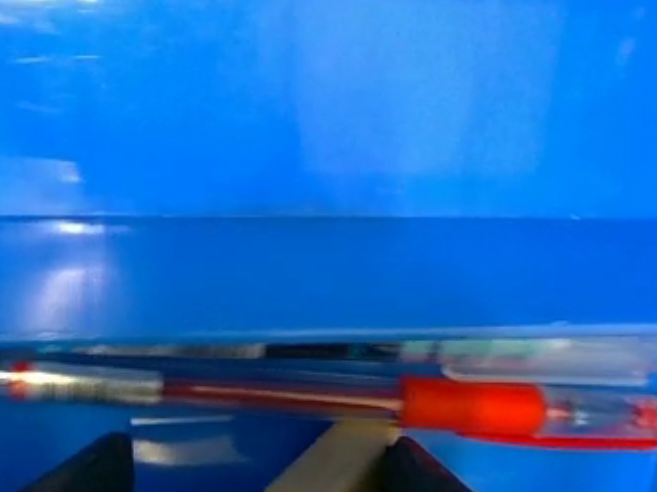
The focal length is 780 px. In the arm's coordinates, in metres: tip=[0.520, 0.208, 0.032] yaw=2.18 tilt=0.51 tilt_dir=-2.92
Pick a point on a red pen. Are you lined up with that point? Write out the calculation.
Red pen: pixel (514, 413)
Where the gripper would land: (255, 453)
Offset right in the image ≈ 0.051 m
Offset up in the image ≈ 0.005 m
Image right, in the arm's axes = (cos(yaw), sin(yaw)) = (cos(2.18), sin(2.18)) = (-0.572, 0.820)
Image up, in the arm's axes = (-sin(yaw), cos(yaw)) = (-0.820, -0.572)
Move = offset right * image right + offset up * image up = 0.051 * (-0.572, 0.820) + 0.005 * (-0.820, -0.572) = (-0.033, 0.039) m
Target = tip + move = (0.520, 0.208) + (-0.033, 0.039) = (0.487, 0.247) m
Length of the move = sqrt((-0.033)^2 + 0.039^2) = 0.051 m
Lined up (within 0.02 m)? 0.051 >= 0.02, so no
